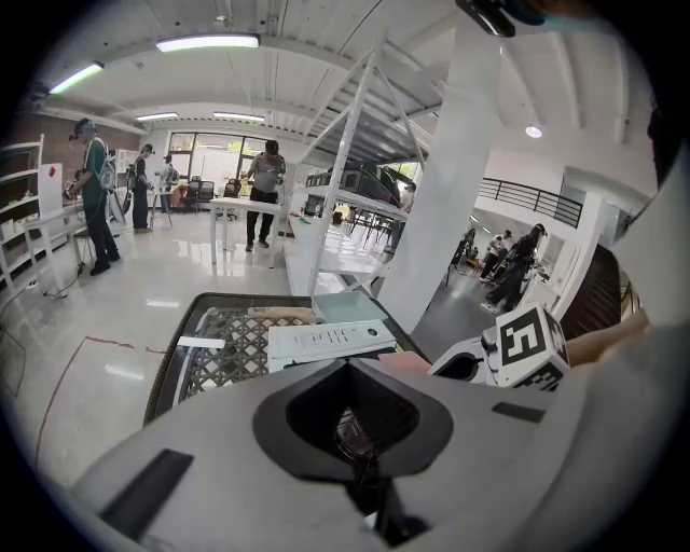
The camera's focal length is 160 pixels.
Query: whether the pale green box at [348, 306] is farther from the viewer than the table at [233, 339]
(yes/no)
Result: Yes
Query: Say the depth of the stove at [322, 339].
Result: 11.3 inches
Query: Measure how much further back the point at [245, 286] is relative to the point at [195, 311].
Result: 46.5 inches
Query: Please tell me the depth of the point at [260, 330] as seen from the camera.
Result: 14.7 inches
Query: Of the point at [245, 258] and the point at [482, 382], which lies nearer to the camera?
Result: The point at [482, 382]
